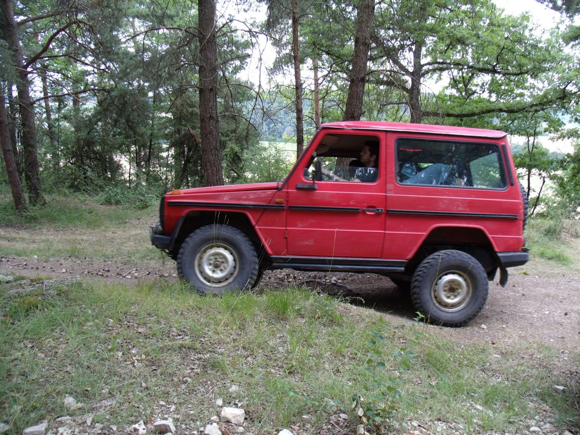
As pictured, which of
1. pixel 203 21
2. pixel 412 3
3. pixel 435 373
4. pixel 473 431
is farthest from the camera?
pixel 412 3

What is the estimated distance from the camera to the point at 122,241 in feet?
32.4

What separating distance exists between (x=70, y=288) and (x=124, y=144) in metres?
17.3

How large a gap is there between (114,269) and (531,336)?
20.2 ft

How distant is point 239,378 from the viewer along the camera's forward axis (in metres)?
3.23

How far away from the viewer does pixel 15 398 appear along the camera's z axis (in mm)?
2729

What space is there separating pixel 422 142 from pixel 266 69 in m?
4.72

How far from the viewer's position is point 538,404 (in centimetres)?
336

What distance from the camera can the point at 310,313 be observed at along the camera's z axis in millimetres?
4422

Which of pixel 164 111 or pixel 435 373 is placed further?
pixel 164 111

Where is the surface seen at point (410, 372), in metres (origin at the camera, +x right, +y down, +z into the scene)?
(1.01, 1.29, 3.58)

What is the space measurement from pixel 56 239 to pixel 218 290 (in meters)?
6.80

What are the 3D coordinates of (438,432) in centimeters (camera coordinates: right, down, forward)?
(100, 144, 288)

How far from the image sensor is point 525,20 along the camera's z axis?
14406 millimetres

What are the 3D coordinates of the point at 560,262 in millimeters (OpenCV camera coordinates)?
(5677, 943, 9016)

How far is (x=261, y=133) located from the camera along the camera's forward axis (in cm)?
1168

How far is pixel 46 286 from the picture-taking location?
426cm

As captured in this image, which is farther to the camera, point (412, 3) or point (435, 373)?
point (412, 3)

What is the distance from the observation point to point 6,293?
4000 millimetres

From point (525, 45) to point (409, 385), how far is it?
14660 millimetres

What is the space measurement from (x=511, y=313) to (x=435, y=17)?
1135cm

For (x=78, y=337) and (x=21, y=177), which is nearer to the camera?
(x=78, y=337)

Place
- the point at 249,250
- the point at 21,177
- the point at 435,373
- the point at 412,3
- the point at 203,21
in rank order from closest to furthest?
the point at 435,373, the point at 249,250, the point at 203,21, the point at 412,3, the point at 21,177
